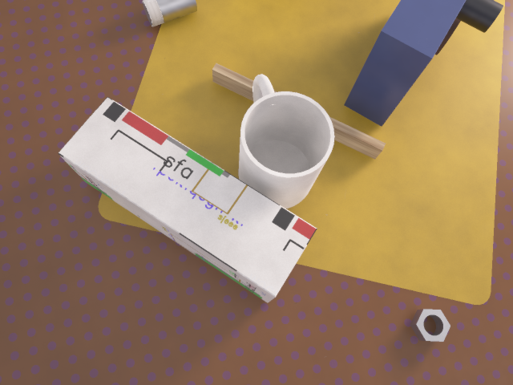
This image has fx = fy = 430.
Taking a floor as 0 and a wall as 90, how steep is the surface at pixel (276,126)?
90 degrees

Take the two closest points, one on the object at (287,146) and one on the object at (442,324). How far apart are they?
5.5 inches

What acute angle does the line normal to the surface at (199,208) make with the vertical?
0 degrees

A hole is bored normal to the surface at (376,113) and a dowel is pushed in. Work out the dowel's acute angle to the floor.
0 degrees

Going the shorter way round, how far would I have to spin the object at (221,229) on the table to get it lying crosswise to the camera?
33 degrees

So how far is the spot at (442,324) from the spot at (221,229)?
8.1 inches

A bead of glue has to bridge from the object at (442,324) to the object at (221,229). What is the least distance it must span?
4.5 inches

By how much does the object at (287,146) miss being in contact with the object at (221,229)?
0.4 inches

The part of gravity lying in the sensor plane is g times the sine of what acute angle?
18 degrees

